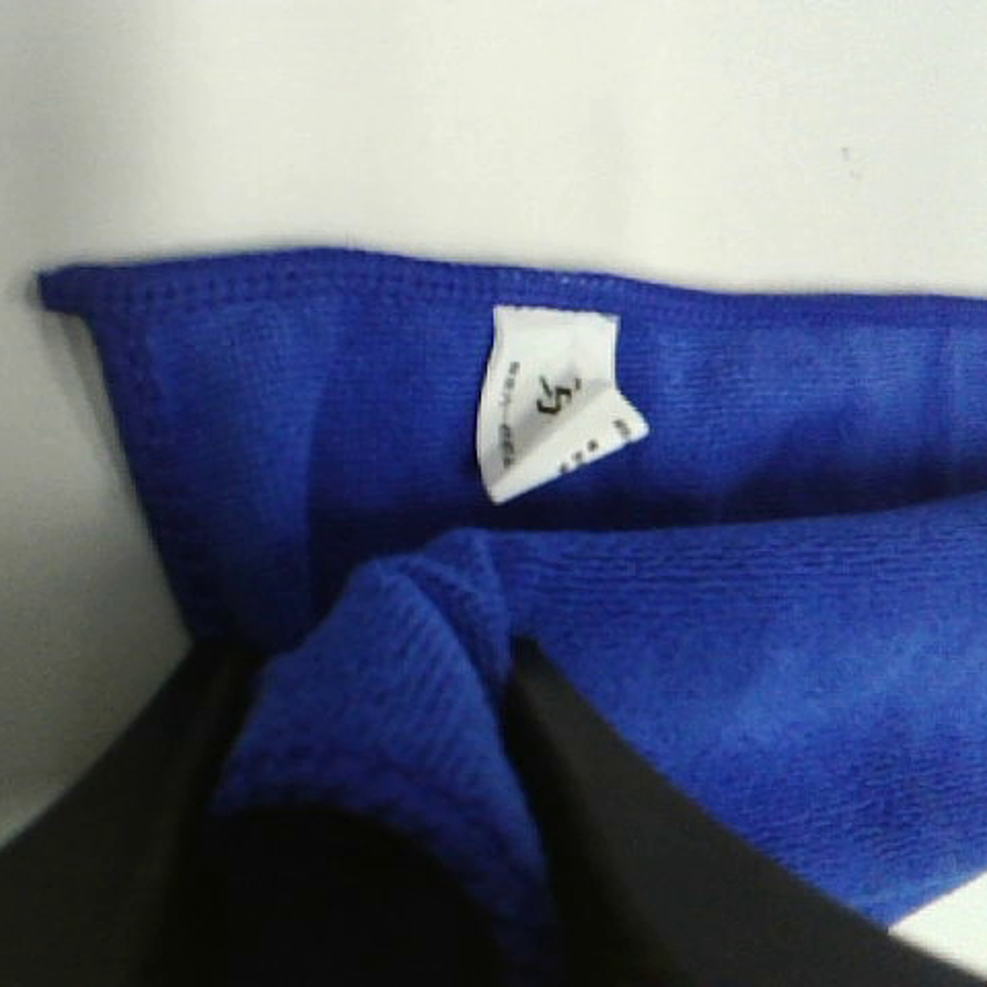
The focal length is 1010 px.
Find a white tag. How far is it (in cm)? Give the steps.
Pixel: (550, 399)
Opposite edges: (524, 307), (569, 471)
Size in pixels = √((569 - 524)² + (471 - 307)²) = 170 px
Actual size ≈ 2.3 cm
Distance = focal length × actual size / size in pixels = 1010 × 2.3 / 170 = 13.7 cm
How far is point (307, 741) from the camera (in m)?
0.09
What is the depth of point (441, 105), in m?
0.14
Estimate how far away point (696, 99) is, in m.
0.16
